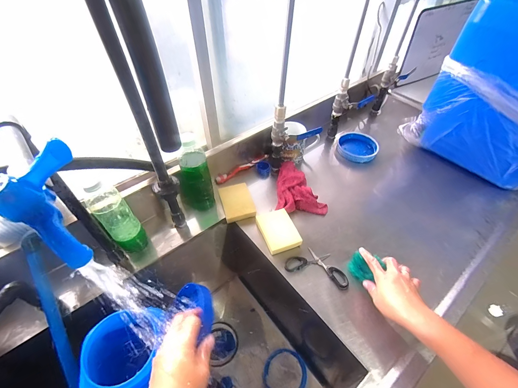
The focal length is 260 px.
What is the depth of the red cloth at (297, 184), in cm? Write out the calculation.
Endpoints: (290, 161), (290, 213)
True size ~ 14.0 cm
Size in pixels = 213 - 161 = 52 px
Depth = focal length * true size / size in pixels = 260 * 14.0 / 52 = 70.0 cm
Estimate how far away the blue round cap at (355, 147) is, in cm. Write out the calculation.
Endpoints: (336, 147), (379, 147)
True size ~ 13.8 cm
Size in pixels = 379 - 336 = 43 px
Depth = focal length * true size / size in pixels = 260 * 13.8 / 43 = 83.4 cm
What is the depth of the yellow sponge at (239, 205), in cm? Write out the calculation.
Endpoints: (232, 184), (242, 219)
True size ~ 9.4 cm
Size in pixels = sqrt((242 - 232)**2 + (219 - 184)**2) = 36 px
Depth = focal length * true size / size in pixels = 260 * 9.4 / 36 = 67.9 cm
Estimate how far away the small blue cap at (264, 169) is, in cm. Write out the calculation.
Endpoints: (263, 160), (263, 178)
True size ~ 5.3 cm
Size in pixels = 178 - 160 = 18 px
Depth = focal length * true size / size in pixels = 260 * 5.3 / 18 = 76.6 cm
